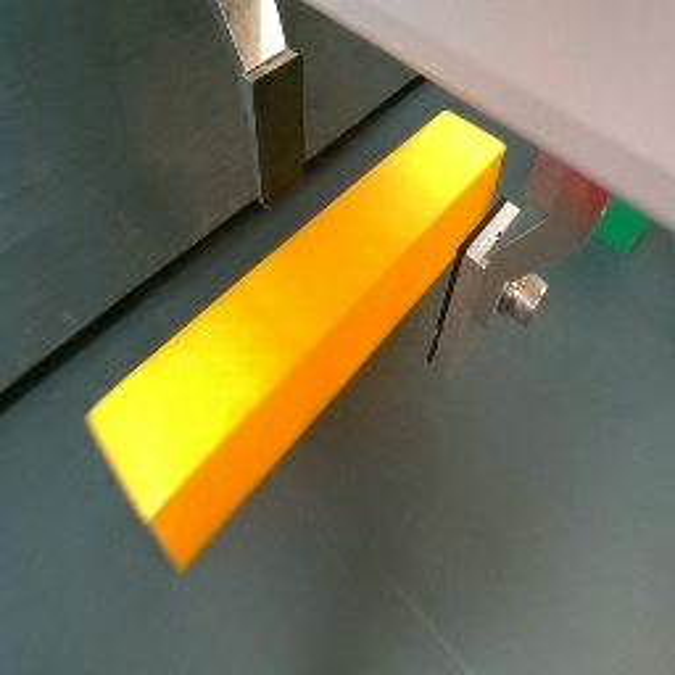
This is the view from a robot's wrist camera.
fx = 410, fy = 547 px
| depth at the spot at pixel (652,296) | 20.6 cm |
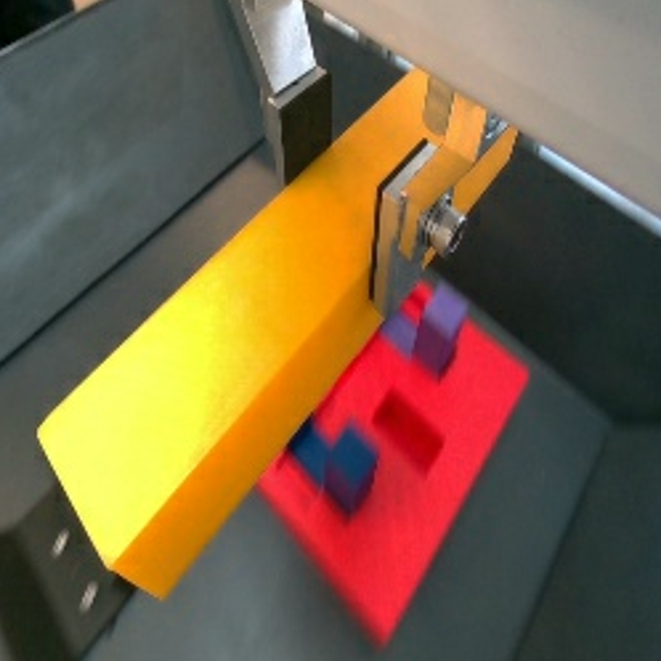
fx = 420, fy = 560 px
| depth at the spot at pixel (412,452) | 41.9 cm |
